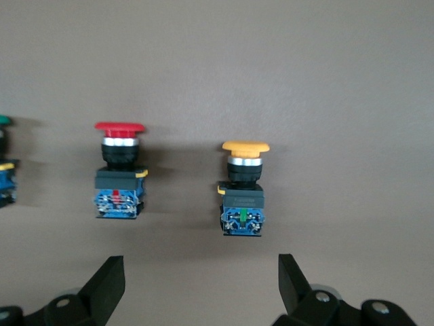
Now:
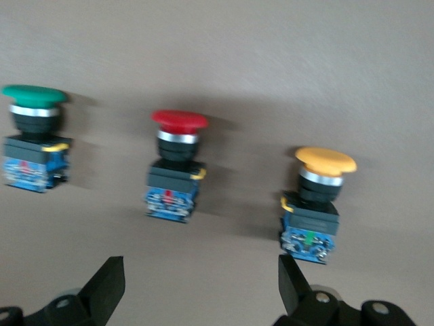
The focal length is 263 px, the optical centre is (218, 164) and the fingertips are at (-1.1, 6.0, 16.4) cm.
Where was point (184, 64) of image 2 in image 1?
[121, 83]
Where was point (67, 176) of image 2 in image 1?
[14, 197]
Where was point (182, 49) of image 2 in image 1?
[117, 71]
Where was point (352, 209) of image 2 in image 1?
[277, 188]
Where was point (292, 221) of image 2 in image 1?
[227, 202]
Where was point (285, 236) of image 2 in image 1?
[223, 217]
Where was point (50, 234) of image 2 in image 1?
out of view
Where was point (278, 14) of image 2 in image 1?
[193, 39]
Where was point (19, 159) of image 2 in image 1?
out of view
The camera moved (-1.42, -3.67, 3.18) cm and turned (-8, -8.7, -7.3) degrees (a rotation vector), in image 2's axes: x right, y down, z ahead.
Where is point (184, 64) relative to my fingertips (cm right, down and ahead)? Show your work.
Match in image 1: (121, 83)
Lens distortion: small
Without the rotation = (121, 83) rotated by (8, 8.7, 7.3) degrees = (173, 35)
Shift in y = 35 - 64 = -29 px
Pixels from centre = 35 - 164 = -129 px
Depth = (focal length * move down - pixels from centre * move ahead) / shift = (263 * (-3.67) - (-129) * 3.18) / (-29) = (-965.21 - (-410.22)) / (-29) = -554.99 / (-29) = 19.1 cm
Right of the camera = (x - centre x) * depth / focal length = (184 - 218) * 19.1 / 263 = -2.5 cm
Down from the camera = (y - centre y) * depth / focal length = (64 - 164) * 19.1 / 263 = -7.3 cm
From the fingertips = (right, down, depth) - fingertips = (-2.5, -7.3, 19.1) - (-1.1, 6.0, 16.4) = (-1.4, -13.3, 2.7) cm
Between the fingers? no
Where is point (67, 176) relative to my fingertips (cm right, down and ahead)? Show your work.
Match in image 1: (14, 197)
Lens distortion: small
Without the rotation = (14, 197) rotated by (8, 8.7, 7.3) degrees = (72, 138)
Shift in y = 138 - 176 = -38 px
Pixels from centre = 138 - 164 = -26 px
Depth = (focal length * move down - pixels from centre * move ahead) / shift = (263 * (-3.67) - (-26) * 3.18) / (-38) = (-965.21 - (-82.68)) / (-38) = -882.53 / (-38) = 23.2 cm
Right of the camera = (x - centre x) * depth / focal length = (67 - 218) * 23.2 / 263 = -13.3 cm
Down from the camera = (y - centre y) * depth / focal length = (176 - 164) * 23.2 / 263 = 1.1 cm
From the fingertips = (right, down, depth) - fingertips = (-13.3, 1.1, 23.2) - (-1.1, 6.0, 16.4) = (-12.2, -4.9, 6.8) cm
Between the fingers? no
